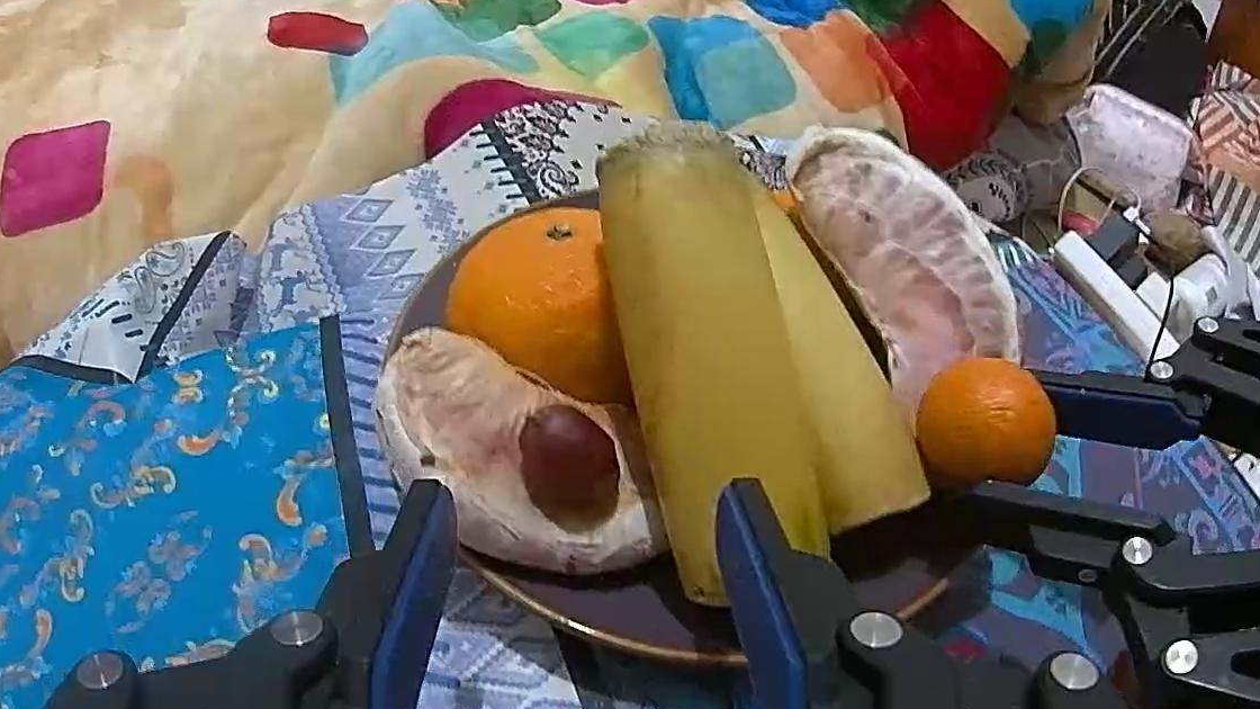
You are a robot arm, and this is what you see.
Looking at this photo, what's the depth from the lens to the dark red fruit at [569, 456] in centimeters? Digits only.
14.6

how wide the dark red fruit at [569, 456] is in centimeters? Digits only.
2.1

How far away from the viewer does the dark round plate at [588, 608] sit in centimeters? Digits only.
14.7

